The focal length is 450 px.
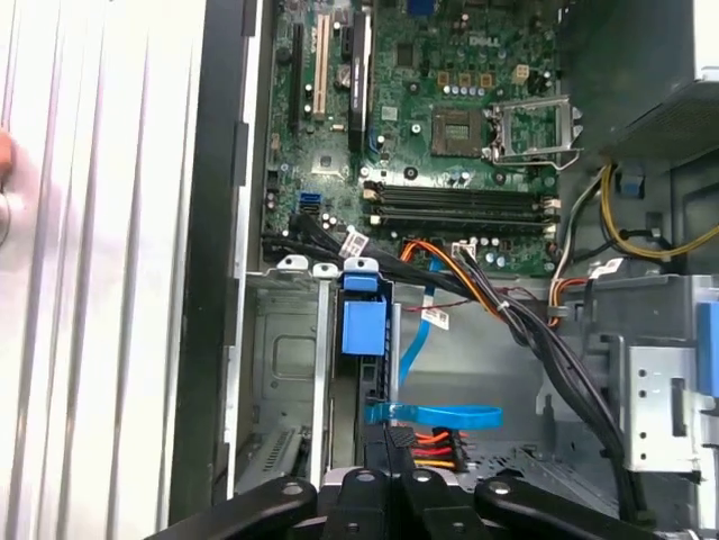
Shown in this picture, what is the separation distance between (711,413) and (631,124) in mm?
185

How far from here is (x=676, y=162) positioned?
14.11 inches

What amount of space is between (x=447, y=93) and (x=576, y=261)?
181 mm

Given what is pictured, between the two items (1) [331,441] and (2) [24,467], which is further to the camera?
(2) [24,467]

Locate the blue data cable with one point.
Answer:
(433,417)

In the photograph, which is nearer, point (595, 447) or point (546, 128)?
point (595, 447)

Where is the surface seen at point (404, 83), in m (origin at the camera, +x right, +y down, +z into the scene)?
(0.040, -0.165, 0.380)

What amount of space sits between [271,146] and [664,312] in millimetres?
300

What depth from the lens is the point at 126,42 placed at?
39.6cm

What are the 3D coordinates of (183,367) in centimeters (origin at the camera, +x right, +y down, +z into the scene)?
(-7.9, 4.1, 20.1)

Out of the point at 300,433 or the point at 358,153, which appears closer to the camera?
the point at 300,433

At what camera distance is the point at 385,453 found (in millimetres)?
147

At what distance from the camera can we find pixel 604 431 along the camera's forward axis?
249 millimetres

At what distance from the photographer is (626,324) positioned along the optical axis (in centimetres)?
27.7

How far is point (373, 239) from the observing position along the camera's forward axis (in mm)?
366

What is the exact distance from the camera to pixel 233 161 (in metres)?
0.213

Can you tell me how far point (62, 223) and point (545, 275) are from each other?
1.358 feet

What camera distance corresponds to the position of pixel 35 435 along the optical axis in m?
0.361
